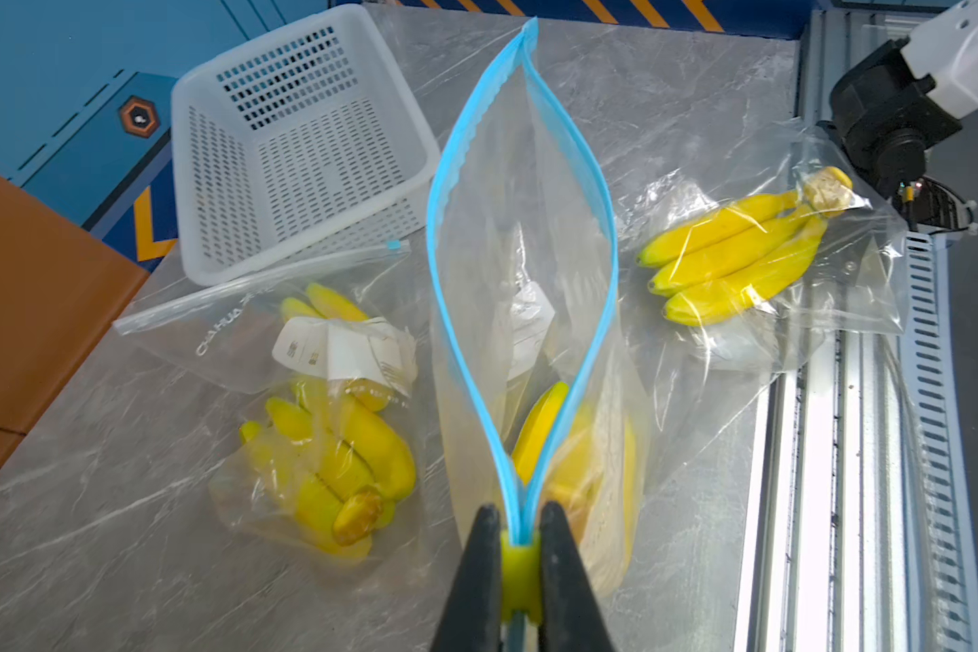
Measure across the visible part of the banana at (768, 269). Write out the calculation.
True size ≈ 15.5 cm
Edges: (676, 322), (820, 240)
Size in the image = √((820 - 676)² + (322 - 240)²) = 166 px
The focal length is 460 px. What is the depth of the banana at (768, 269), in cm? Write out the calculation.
Distance = focal length · true size / size in the image = 460 · 15.5 / 166 = 43.0 cm
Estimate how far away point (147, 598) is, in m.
0.395
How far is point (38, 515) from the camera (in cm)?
44.3
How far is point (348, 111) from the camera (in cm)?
66.7
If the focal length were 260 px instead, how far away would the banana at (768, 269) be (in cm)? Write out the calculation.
Distance = focal length · true size / size in the image = 260 · 15.5 / 166 = 24.3 cm
